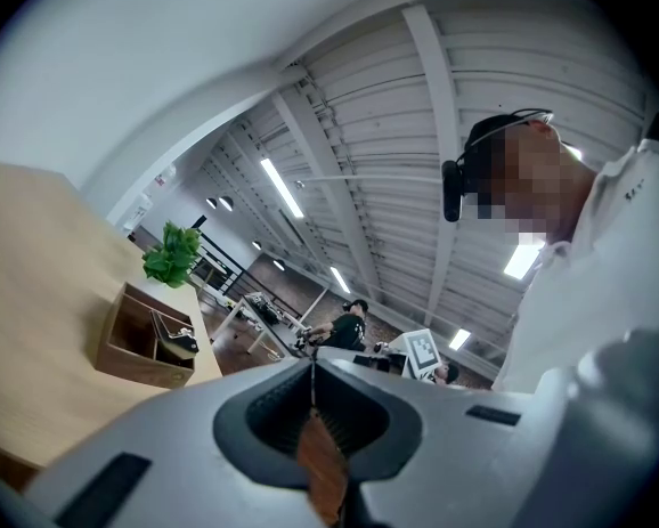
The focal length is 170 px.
Does pixel 440,284 fall at a range of less than 400 cm from the camera? Yes
closest to cam between pixel 342,144 and pixel 172,380? pixel 172,380
What's the 3D distance pixel 440,284 to pixel 172,380? (Unit: centimeters) Leave out the unit. 341
